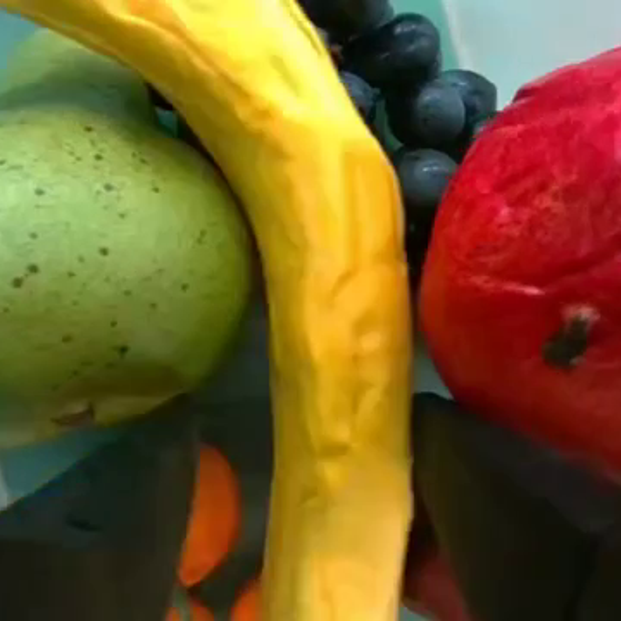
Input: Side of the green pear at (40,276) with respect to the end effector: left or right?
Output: Left, no doubt.
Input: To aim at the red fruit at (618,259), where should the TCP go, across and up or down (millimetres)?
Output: 39 mm right and 37 mm up.
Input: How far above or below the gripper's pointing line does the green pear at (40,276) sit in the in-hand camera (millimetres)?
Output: Target offset 32 mm up.
